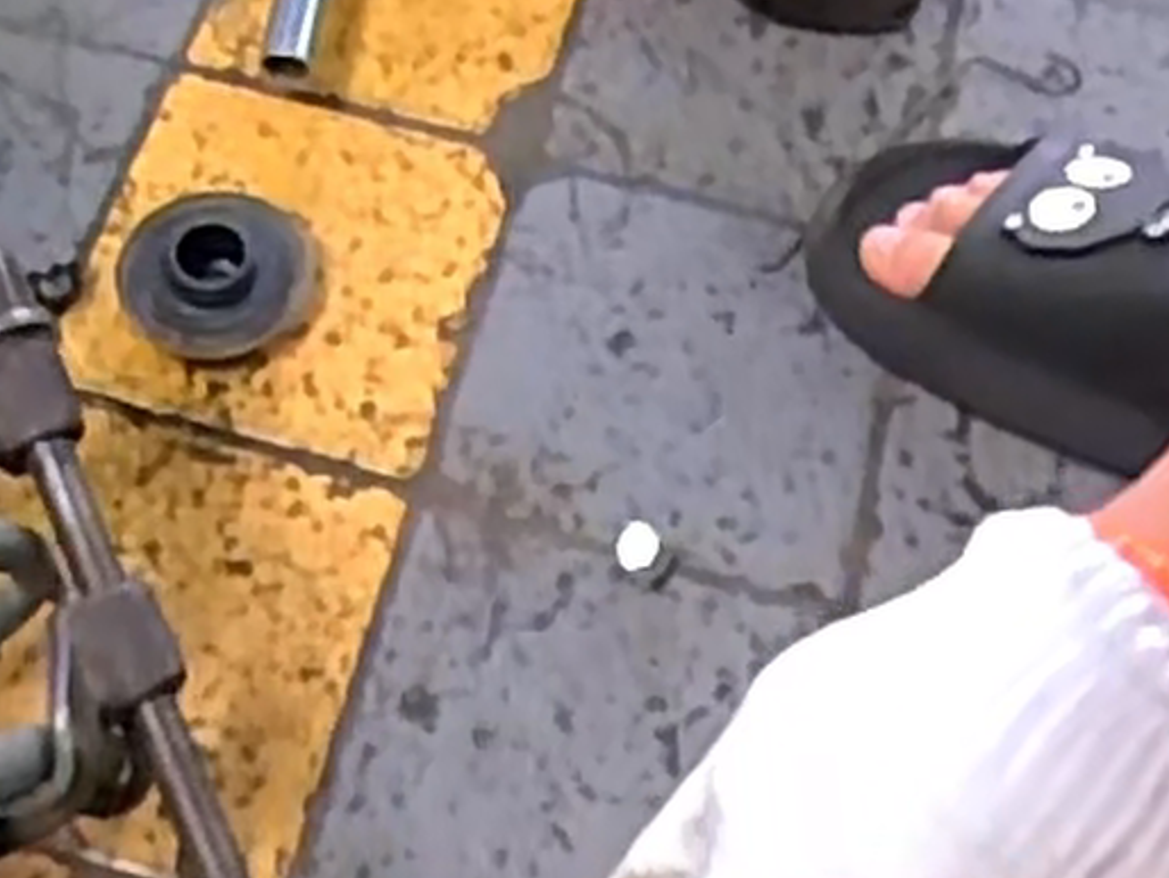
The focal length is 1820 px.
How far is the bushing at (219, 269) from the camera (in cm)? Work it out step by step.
Edges: (116, 279), (323, 279)
Physical size ~ 7.9 cm
Size in pixels = 323 - 116 = 207 px
Distance from the camera = focal length * physical size / size in pixels = 1820 * 7.9 / 207 = 69.5 cm
